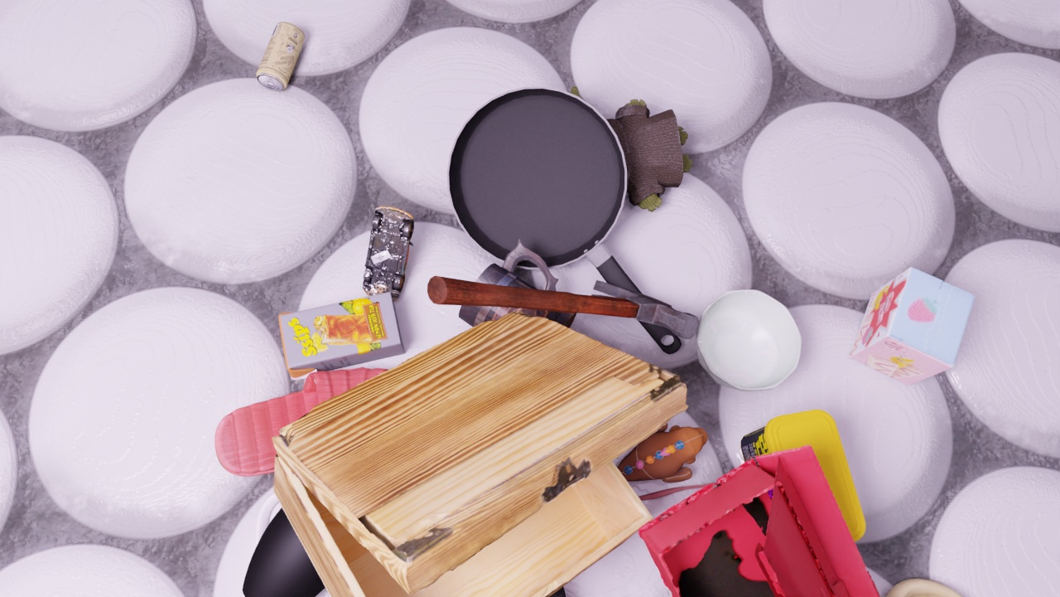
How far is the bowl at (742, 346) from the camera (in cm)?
86.1
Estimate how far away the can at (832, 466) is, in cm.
79.6
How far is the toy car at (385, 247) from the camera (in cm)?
87.4
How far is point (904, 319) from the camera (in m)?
0.82
